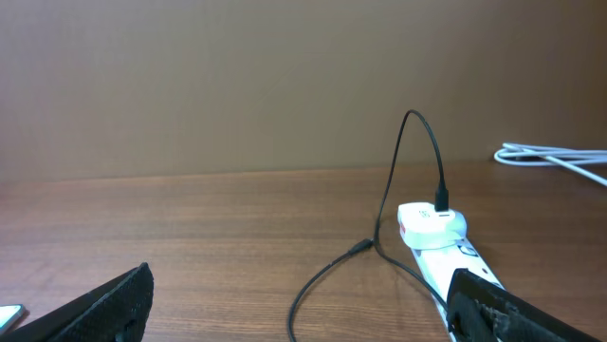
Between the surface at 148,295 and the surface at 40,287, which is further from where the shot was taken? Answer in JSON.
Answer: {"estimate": "surface at 40,287"}
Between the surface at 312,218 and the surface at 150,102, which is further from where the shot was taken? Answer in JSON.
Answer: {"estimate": "surface at 150,102"}
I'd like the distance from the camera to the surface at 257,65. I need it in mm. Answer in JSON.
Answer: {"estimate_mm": 565}
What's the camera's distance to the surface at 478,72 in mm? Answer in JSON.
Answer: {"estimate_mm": 533}
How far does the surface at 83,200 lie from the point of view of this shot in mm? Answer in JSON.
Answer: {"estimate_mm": 608}
